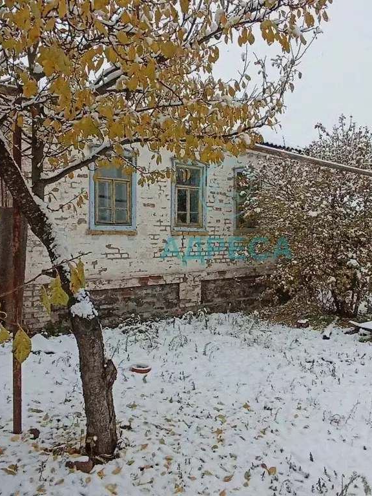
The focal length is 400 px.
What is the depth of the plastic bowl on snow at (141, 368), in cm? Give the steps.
Edge pixels: (130, 367), (150, 370)
Real size: about 27.1 cm
Size in the image = sqrt((150 - 130)^2 + (370 - 367)^2) = 20 px
Distance = focal length * real size / size in the image = 400 * 27.1 / 20 = 542.0 cm
